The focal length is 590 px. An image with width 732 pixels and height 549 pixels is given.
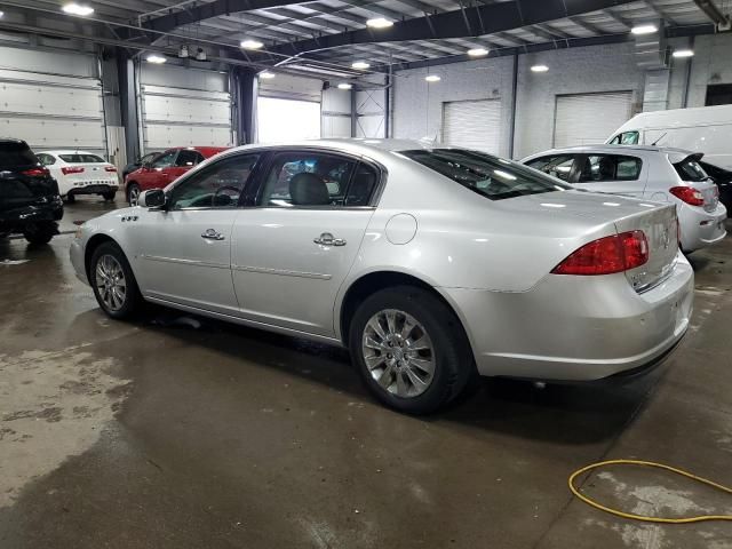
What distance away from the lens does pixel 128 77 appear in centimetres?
1911

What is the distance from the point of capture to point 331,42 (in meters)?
18.0

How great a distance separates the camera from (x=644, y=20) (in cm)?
1612

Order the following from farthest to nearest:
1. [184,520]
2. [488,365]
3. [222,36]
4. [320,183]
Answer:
[222,36], [320,183], [488,365], [184,520]

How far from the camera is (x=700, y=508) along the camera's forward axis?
7.65ft

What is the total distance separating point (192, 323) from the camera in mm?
4805

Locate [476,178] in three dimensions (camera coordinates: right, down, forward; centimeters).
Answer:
(61, -53, 329)

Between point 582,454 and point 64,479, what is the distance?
2330 millimetres

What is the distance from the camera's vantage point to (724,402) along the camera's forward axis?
3338 mm

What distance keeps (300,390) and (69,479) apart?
1319mm

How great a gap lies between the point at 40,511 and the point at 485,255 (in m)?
2.14

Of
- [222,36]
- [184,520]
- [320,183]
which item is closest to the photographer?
[184,520]

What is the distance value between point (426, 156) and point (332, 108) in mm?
23446

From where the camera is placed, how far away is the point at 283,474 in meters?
2.60

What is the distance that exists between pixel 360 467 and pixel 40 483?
1380 millimetres

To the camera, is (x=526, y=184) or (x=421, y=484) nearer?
(x=421, y=484)

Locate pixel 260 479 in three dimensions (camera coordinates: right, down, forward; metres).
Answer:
(-0.46, 0.89, 2.56)

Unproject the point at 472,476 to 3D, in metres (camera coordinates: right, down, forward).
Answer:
(0.47, 0.88, 2.58)

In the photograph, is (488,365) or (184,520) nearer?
(184,520)

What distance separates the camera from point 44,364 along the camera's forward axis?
13.0 ft

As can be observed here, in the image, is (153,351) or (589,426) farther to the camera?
(153,351)

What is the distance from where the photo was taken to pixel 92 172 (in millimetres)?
15508

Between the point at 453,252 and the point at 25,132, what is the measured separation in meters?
18.7
